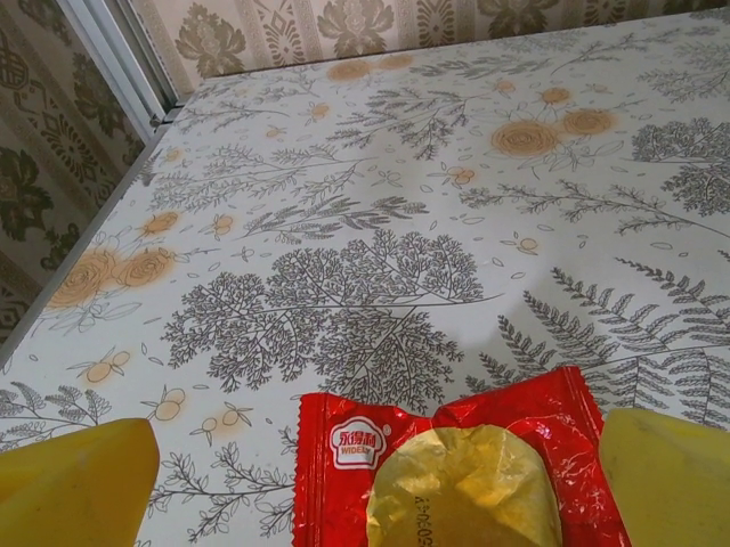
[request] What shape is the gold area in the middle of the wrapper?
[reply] The gold area is roughly round.
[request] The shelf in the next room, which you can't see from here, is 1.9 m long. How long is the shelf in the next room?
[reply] The shelf in the next room is 1.9 m long.
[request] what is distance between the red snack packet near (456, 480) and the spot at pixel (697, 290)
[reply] About 13.4 cm.
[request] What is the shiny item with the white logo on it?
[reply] A wrapped snack packet
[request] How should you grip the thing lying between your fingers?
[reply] Close your fingers gently on it so the contents aren't crushed.
